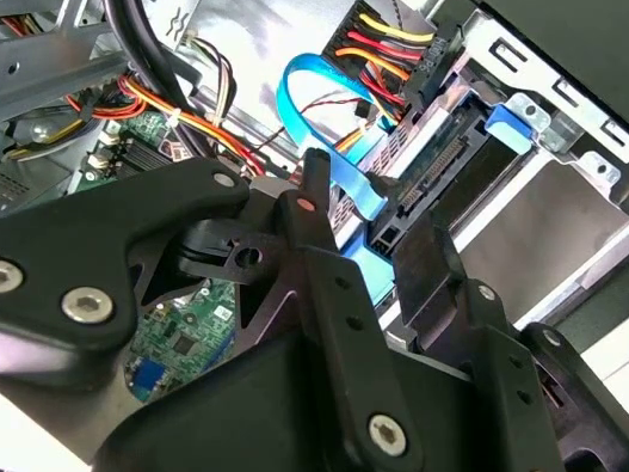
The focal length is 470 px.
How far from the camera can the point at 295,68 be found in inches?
7.43

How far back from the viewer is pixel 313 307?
84mm

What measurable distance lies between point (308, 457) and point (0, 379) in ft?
0.138

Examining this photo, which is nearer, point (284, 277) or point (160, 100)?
point (284, 277)

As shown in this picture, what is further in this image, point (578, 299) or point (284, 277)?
point (578, 299)

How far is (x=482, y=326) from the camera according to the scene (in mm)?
103

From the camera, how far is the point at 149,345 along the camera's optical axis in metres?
0.426

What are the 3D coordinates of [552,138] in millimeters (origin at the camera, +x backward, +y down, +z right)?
(-167, -35, 86)

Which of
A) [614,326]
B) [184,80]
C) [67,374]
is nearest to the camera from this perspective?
[67,374]

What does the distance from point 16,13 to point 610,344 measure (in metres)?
0.484

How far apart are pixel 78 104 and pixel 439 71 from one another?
0.233 meters

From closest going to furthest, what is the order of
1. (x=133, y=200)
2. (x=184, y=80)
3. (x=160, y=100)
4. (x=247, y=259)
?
(x=133, y=200) < (x=247, y=259) < (x=160, y=100) < (x=184, y=80)

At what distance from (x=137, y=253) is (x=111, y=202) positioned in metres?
0.011

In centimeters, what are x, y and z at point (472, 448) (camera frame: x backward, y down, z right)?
(-7.8, 3.6, 2.6)

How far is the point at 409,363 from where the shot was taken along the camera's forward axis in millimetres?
89

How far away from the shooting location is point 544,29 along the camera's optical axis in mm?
133

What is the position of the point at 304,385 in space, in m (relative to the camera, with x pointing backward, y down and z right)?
(-0.075, 0.024, -0.001)

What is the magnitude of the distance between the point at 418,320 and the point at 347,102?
8.48 inches

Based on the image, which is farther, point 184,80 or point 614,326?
point 184,80

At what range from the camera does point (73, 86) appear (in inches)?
9.57

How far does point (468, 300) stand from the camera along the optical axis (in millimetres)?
111

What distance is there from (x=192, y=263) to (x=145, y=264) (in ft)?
0.053

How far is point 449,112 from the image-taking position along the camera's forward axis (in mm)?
174
